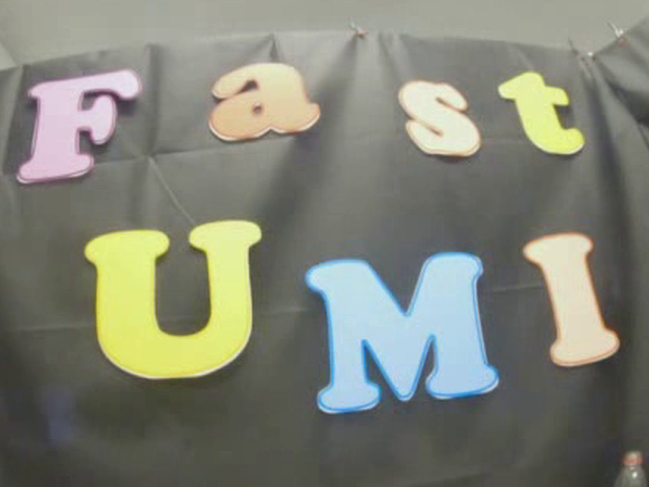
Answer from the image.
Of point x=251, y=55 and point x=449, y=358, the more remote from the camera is point x=251, y=55.
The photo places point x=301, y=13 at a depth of 239 cm.
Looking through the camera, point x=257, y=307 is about 94 cm away.
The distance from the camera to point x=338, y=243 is 102 cm.
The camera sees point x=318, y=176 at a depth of 107 cm.
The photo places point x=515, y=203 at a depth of 112 cm.
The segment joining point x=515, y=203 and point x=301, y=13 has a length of 187 cm.
